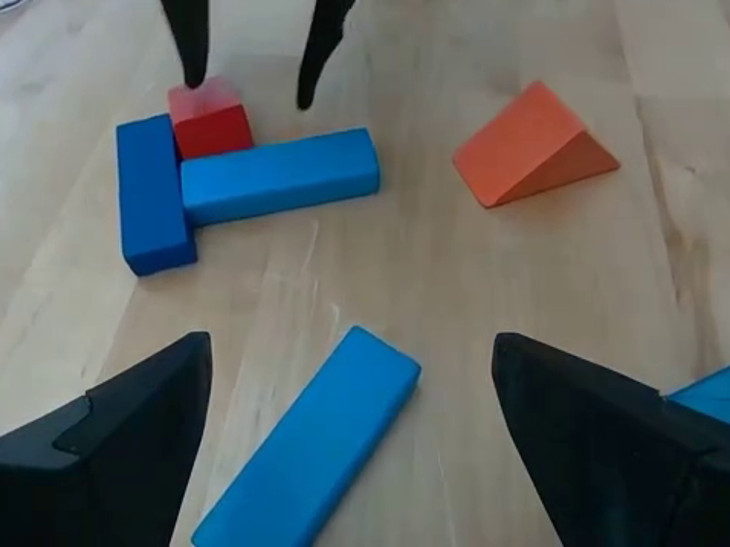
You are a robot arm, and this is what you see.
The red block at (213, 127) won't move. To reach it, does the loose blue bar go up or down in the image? Up.
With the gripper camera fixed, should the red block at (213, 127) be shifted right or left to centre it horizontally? Right.
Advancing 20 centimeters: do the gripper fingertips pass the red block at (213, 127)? Yes.
